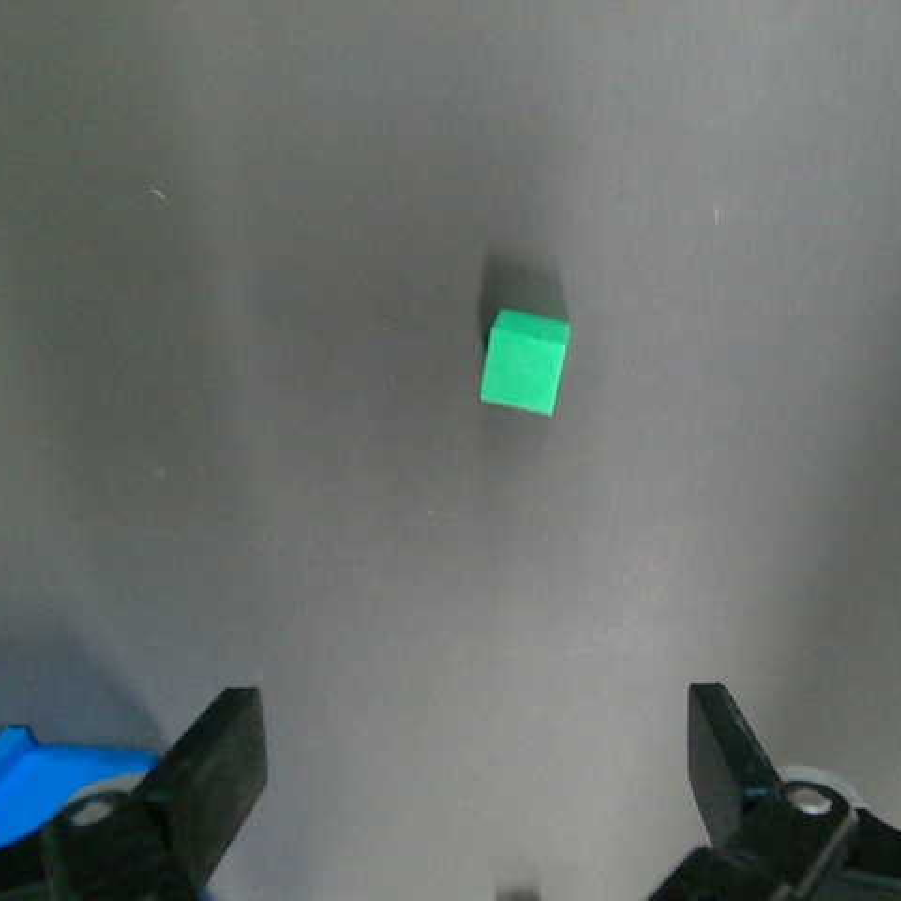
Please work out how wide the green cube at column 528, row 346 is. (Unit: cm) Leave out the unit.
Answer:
3.6
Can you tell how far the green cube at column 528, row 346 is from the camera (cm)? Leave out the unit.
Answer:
33.2
